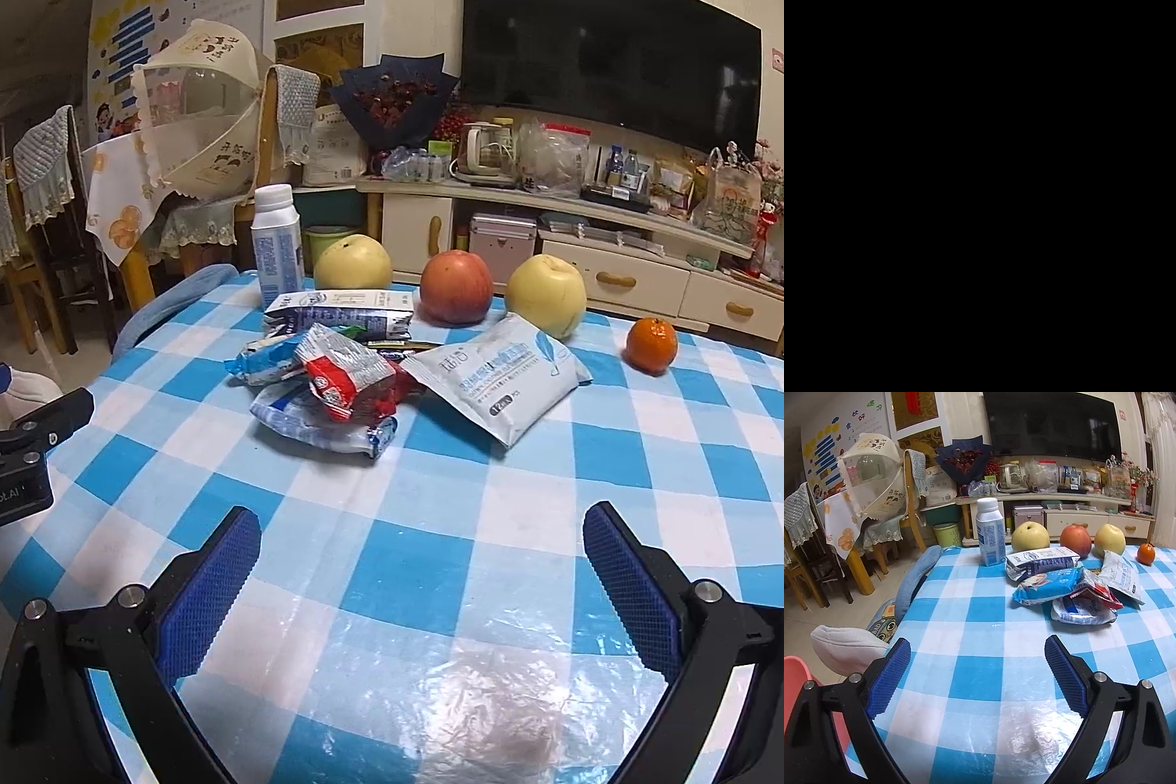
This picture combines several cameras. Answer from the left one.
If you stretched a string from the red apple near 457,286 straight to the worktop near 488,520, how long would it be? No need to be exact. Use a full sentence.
The Euclidean distance from the red apple near 457,286 to the worktop near 488,520 measures 22 centimetres.
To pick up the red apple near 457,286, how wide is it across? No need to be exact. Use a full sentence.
For the red apple near 457,286, the width is 7 centimetres.
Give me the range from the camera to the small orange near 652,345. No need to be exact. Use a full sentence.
The distance from the camera to the small orange near 652,345 is 32 centimetres.
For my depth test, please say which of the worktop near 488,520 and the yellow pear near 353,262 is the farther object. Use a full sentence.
In this photo, of the worktop near 488,520 and the yellow pear near 353,262, the more distant one is the yellow pear.
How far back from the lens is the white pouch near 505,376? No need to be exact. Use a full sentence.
Measured from the camera, the white pouch near 505,376 is 27 centimetres away.
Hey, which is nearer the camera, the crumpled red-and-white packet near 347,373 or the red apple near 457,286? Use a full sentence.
Comparing the crumpled red-and-white packet near 347,373 and the red apple near 457,286, the smaller distance from the camera belongs to the crumpled red-and-white packet.
